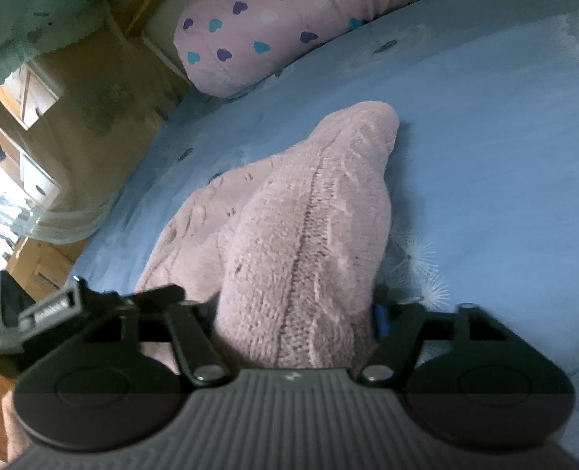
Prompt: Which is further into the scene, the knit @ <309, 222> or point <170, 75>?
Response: Point <170, 75>.

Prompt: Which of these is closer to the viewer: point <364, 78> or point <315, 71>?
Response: Point <364, 78>.

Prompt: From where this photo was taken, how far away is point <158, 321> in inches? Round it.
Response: 3 inches.

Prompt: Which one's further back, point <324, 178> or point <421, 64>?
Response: Point <421, 64>.

